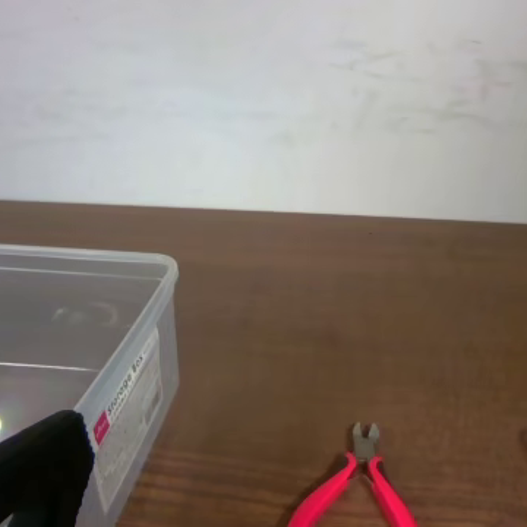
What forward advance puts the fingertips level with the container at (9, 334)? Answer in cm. Approx. 21.8cm
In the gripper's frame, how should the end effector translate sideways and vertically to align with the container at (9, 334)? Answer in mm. 226mm left / 120mm down
